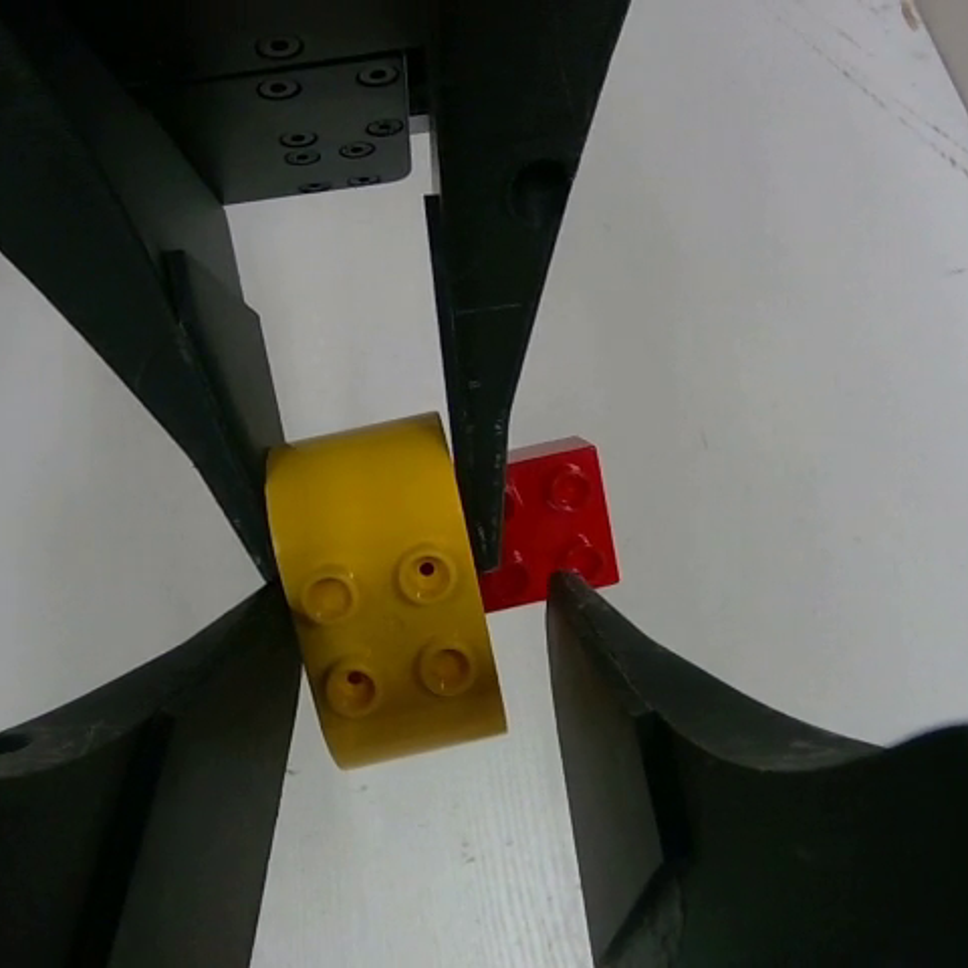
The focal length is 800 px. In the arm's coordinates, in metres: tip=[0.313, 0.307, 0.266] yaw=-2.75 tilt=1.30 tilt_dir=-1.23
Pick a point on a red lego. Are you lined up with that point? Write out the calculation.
Red lego: at (555, 499)
Going straight down, the gripper lands at: (425, 592)
Offset right in the picture ≈ 0.028 m
Offset up in the picture ≈ 0.023 m
Picture right, in the arm's axes = (cos(yaw), sin(yaw)) = (cos(-2.75), sin(-2.75)) = (-0.924, -0.382)
Picture up, in the arm's axes = (-sin(yaw), cos(yaw)) = (0.382, -0.924)
Move = offset right × picture right + offset up × picture up = 0.028 × (-0.924, -0.382) + 0.023 × (0.382, -0.924) = (-0.017, -0.032) m
New position = tip + move = (0.313, 0.307) + (-0.017, -0.032) = (0.296, 0.275) m
Length of the move = √((-0.017)² + (-0.032)²) = 0.036 m
Lined up (within 0.02 m)? 0.036 ≥ 0.02, so no
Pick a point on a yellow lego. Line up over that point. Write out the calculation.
Yellow lego: at (366, 515)
Going straight down, the gripper lands at: (425, 592)
Offset right in the picture ≈ -0.013 m
Offset up in the picture ≈ 0.006 m
Picture right, in the arm's axes = (cos(yaw), sin(yaw)) = (cos(-2.75), sin(-2.75)) = (-0.924, -0.382)
Picture up, in the arm's axes = (-sin(yaw), cos(yaw)) = (0.382, -0.924)
Move = offset right × picture right + offset up × picture up = -0.013 × (-0.924, -0.382) + 0.006 × (0.382, -0.924) = (0.014, -0.001) m
New position = tip + move = (0.313, 0.307) + (0.014, -0.001) = (0.327, 0.306) m
Length of the move = √(0.014² + (-0.001)²) = 0.014 m
Lined up already (within 0.02 m)? 0.014 < 0.02, so yes
